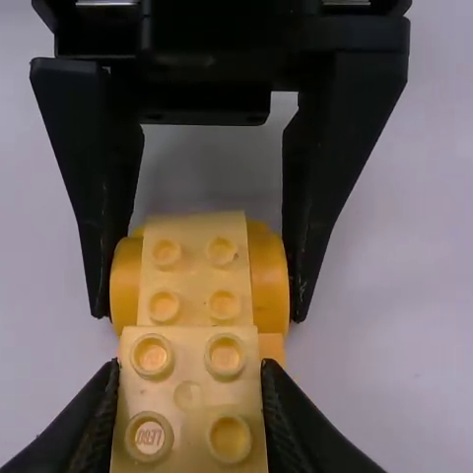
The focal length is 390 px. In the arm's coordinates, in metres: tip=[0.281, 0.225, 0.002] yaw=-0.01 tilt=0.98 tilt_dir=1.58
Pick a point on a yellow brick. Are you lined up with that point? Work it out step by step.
Yellow brick: pixel (189, 418)
Spot straight below the gripper: (192, 382)
Offset right in the picture: about 0.000 m
Offset up in the picture: about -0.009 m
Picture right, in the arm's axes = (cos(yaw), sin(yaw)) = (cos(-0.01), sin(-0.01)) = (1.000, -0.010)
Picture up, in the arm's axes = (-sin(yaw), cos(yaw)) = (0.010, 1.000)
Move = offset right * picture right + offset up * picture up = 0.000 * (1.000, -0.010) + (-0.009) * (0.010, 1.000) = (0.000, -0.009) m
Goal = tip + move = (0.281, 0.225) + (0.000, -0.009) = (0.281, 0.216) m
Length of the move = sqrt(0.000^2 + (-0.009)^2) = 0.009 m
Lined up (within 0.02 m)? 0.009 < 0.02, so yes
